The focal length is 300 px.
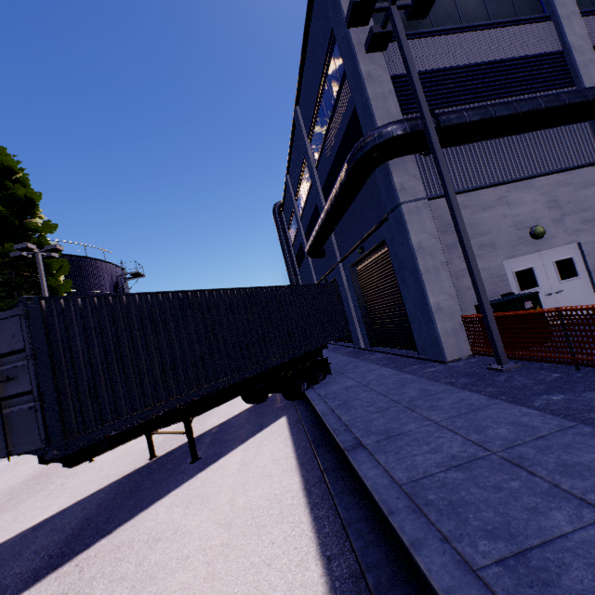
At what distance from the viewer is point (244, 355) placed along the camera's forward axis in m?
7.93

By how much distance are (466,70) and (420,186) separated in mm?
4940

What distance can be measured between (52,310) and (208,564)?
14.2 feet

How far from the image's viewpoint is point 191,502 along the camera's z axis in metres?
4.82

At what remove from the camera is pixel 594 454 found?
10.3 feet

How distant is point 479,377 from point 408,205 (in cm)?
537

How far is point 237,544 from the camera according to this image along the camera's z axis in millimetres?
3553

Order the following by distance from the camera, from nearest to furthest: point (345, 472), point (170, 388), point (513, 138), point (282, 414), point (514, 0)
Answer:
point (345, 472), point (170, 388), point (282, 414), point (513, 138), point (514, 0)

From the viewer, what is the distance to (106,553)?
13.2 feet

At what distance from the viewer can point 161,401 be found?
583 cm

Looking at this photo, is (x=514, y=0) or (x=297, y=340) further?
(x=514, y=0)

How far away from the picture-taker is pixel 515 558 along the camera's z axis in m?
2.22

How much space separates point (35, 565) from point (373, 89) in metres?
13.4

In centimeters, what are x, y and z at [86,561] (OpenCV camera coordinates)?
(-282, 352, 398)

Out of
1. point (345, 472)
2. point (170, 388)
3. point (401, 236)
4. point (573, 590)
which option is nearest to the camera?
point (573, 590)

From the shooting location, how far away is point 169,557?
3631 millimetres

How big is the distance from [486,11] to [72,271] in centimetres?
2937

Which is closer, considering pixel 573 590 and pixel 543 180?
pixel 573 590

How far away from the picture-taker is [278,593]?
2748 millimetres

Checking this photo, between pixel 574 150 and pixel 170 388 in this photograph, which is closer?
pixel 170 388

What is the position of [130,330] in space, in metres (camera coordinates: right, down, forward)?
(-3.19, 0.63, 5.69)

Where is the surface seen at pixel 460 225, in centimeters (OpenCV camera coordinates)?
(407, -180, 741)

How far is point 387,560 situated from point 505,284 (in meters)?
9.47
